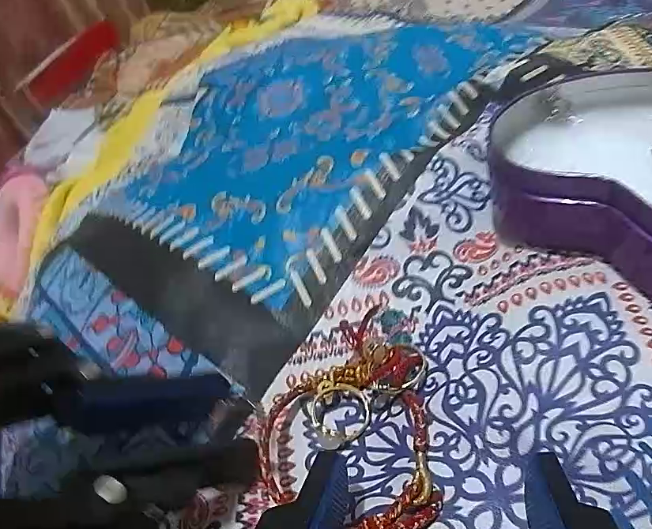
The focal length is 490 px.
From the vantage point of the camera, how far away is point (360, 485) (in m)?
0.129

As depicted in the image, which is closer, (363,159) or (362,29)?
(363,159)

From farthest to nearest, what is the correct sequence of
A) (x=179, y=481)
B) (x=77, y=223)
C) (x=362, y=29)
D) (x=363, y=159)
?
(x=362, y=29) > (x=77, y=223) > (x=363, y=159) > (x=179, y=481)

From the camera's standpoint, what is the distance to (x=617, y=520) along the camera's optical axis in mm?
89

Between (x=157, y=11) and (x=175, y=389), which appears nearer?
(x=175, y=389)

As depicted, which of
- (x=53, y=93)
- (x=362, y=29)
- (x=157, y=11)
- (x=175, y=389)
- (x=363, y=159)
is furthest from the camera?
(x=157, y=11)

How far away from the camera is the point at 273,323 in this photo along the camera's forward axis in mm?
181

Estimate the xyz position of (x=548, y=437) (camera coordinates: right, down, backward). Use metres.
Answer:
(0.058, 0.045, -0.113)

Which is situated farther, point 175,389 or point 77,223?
point 77,223

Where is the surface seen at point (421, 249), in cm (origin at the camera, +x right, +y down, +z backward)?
(3.6, -0.6, -18.4)

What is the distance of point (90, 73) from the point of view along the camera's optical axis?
3.057ft

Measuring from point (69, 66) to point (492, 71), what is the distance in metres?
1.135

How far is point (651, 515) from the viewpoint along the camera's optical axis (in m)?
0.086

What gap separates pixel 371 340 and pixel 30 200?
25.37 inches

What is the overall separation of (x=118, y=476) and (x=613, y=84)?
220 mm

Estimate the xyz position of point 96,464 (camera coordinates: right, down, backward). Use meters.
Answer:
(-0.065, 0.050, -0.115)

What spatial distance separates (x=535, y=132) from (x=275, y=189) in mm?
108

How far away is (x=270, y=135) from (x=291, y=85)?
0.044 metres

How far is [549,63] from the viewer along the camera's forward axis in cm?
21.5

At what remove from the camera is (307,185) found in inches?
8.02

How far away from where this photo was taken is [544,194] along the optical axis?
0.474 ft

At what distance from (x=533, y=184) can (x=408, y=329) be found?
65 mm

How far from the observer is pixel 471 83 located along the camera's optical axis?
0.225 m
